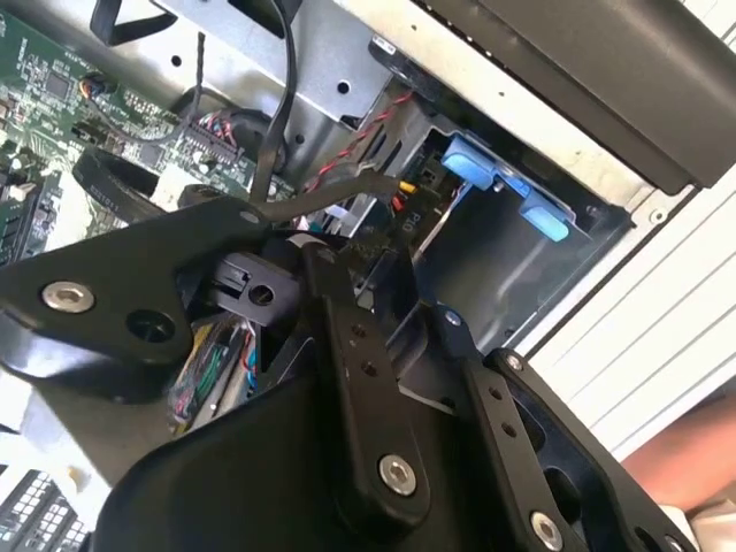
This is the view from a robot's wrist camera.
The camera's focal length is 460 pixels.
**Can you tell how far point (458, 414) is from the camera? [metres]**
0.092m

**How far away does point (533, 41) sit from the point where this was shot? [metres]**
0.111m

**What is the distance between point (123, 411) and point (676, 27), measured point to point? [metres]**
0.148m

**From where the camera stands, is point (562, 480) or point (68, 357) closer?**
Point (68, 357)

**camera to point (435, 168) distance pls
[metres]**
0.145m

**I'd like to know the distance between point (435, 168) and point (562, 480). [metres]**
0.094m

